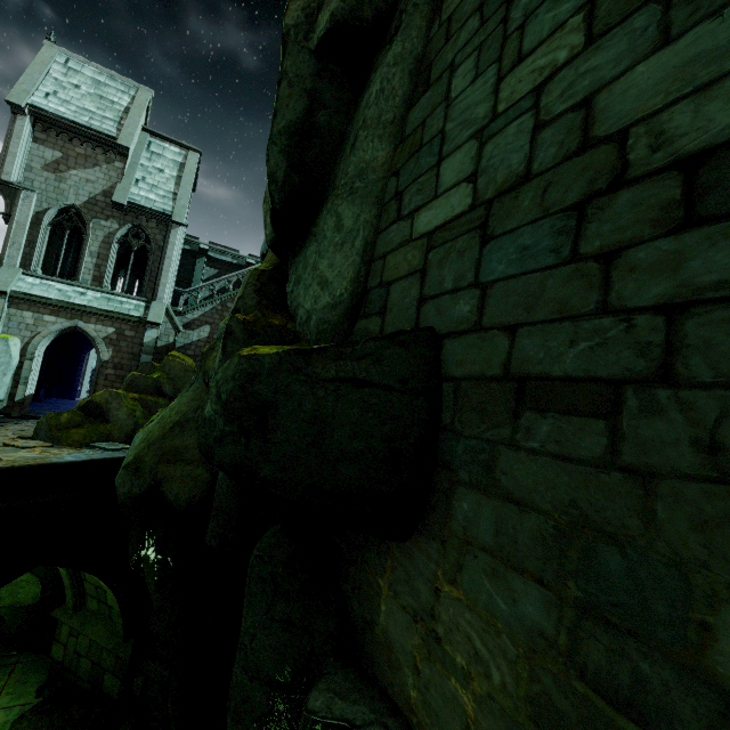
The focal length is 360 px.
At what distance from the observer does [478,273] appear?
346cm

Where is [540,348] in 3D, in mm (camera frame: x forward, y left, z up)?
(2732, -1311, 124)

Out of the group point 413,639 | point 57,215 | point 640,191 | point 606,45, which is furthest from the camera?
point 57,215

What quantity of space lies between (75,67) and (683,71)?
31781 mm

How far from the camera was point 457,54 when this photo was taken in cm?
448

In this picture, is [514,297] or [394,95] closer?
[514,297]

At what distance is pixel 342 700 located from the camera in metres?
3.40

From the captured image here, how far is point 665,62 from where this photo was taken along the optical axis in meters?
2.31

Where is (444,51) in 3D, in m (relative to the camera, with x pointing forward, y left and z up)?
(4.78, -1.04, 4.10)

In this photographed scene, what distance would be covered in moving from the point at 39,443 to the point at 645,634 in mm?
17885

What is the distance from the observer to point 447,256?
393 centimetres

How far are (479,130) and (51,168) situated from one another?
25.9 m

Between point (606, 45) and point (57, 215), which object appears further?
point (57, 215)

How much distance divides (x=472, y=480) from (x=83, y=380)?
46.5 metres

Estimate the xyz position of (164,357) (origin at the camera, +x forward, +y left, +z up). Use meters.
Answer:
(20.69, 11.35, 0.42)

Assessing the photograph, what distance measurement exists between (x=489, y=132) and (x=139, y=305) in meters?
23.1

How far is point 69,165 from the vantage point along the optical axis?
2041 centimetres

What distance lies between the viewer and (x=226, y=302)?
24.9 meters

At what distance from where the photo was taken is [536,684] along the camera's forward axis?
2314 millimetres

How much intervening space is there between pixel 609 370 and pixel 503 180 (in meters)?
2.08

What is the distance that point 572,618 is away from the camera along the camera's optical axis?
86.7 inches

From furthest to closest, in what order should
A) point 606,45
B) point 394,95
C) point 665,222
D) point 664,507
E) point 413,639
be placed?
point 394,95 > point 413,639 > point 606,45 > point 665,222 > point 664,507

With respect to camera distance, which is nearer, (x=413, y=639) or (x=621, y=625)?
(x=621, y=625)
